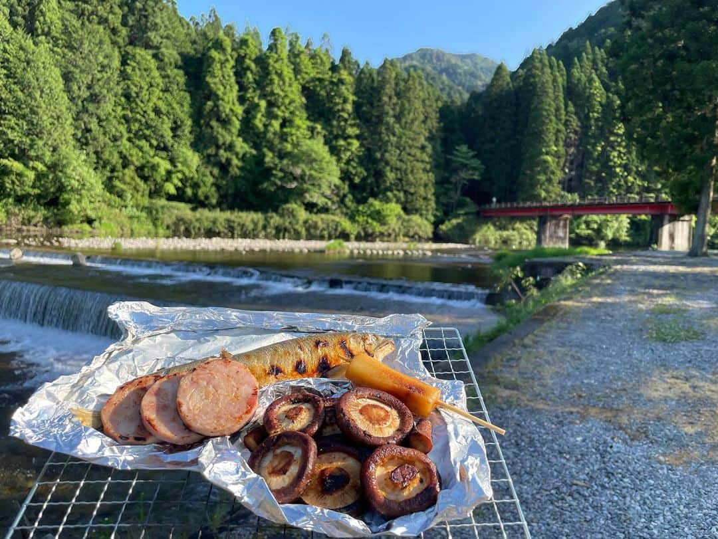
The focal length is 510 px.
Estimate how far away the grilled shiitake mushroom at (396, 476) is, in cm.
32.6
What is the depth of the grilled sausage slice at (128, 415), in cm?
37.4
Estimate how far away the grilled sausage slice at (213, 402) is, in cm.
37.2
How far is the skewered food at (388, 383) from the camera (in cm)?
41.4
